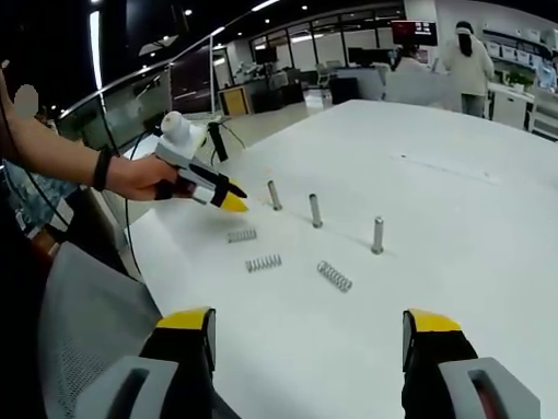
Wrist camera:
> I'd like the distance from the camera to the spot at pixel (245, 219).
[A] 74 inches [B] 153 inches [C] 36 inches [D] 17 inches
D
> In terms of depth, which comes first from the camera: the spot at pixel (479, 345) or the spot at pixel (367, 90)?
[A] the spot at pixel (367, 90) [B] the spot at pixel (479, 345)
B
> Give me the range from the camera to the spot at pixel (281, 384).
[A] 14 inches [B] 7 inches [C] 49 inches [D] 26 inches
B
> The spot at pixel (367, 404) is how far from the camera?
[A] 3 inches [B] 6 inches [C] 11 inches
B
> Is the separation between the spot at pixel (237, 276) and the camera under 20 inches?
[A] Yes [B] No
A
